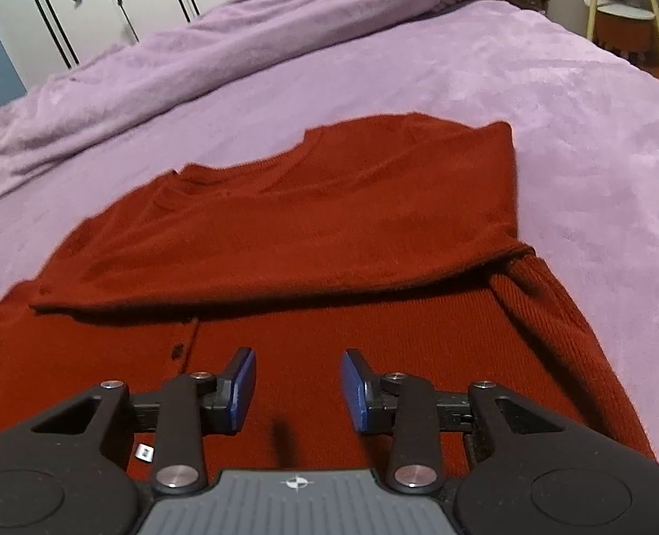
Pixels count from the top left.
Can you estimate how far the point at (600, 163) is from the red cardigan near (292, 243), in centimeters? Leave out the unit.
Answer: 24.3
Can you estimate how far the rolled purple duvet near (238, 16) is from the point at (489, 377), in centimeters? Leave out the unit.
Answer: 87.2
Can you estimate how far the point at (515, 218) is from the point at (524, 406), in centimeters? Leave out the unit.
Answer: 16.8
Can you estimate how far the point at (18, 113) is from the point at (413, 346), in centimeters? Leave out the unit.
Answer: 116.6
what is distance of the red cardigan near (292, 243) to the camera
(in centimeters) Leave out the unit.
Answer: 27.3
